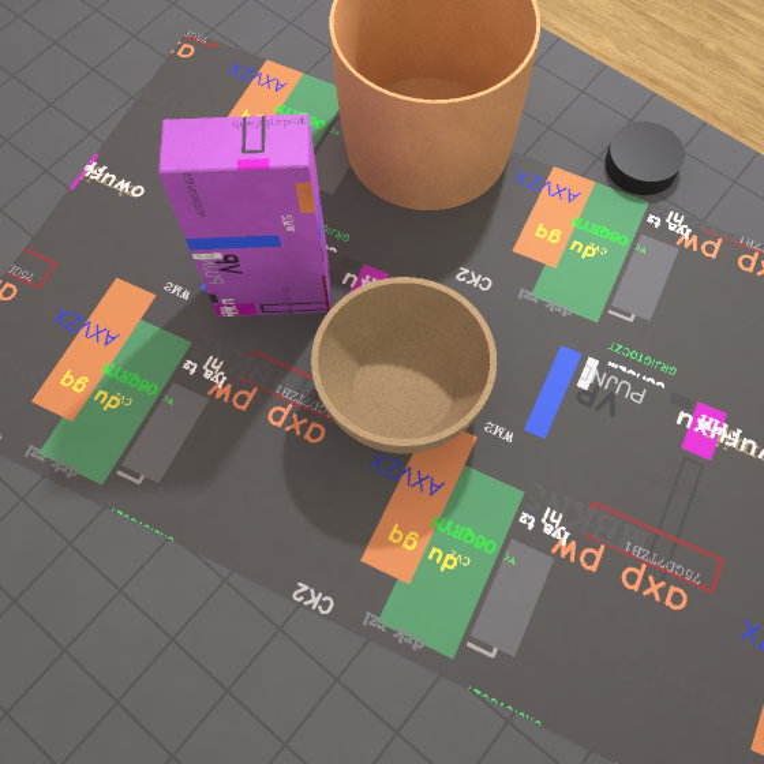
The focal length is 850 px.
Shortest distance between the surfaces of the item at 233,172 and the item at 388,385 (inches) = 0.8
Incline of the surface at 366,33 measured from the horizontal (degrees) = 88
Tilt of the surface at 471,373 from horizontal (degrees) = 64
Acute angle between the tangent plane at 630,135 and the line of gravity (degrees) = 90
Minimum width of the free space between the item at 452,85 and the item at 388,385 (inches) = 3.0
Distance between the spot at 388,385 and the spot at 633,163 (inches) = 8.5
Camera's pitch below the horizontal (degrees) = 67
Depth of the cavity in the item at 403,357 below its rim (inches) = 1.8
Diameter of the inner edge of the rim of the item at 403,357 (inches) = 3.6
